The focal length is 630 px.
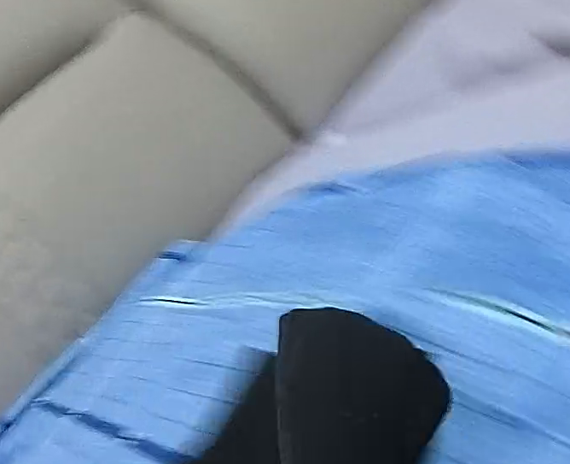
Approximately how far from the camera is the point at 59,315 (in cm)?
56.3

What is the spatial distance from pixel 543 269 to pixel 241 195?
1.553 feet

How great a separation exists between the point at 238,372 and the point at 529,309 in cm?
14.3

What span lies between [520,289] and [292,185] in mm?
347

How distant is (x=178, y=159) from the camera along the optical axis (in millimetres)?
658

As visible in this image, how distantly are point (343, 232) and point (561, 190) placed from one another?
130 millimetres

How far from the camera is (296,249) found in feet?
1.230

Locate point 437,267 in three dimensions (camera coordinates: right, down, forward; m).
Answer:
(0.063, 0.014, 0.260)

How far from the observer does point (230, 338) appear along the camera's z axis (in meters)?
0.329

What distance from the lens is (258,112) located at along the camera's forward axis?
722 millimetres

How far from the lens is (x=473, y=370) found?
197 mm

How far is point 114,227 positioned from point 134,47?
0.769 ft

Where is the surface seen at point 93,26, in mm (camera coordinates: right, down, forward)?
(-228, -251, 715)

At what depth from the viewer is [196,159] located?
667mm

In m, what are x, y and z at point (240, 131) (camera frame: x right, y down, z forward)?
(-0.050, -0.112, 0.702)

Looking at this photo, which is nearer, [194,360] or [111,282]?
[194,360]

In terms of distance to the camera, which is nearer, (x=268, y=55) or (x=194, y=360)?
(x=194, y=360)

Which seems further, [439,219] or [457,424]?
[439,219]

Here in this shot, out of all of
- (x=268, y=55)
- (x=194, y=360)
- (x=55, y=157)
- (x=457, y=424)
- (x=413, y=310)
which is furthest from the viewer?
(x=268, y=55)

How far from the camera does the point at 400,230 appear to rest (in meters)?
0.313

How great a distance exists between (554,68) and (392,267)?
0.235 meters

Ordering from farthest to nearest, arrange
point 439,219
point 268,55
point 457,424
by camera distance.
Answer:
point 268,55 > point 439,219 > point 457,424

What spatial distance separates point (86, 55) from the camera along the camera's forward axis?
27.21 inches
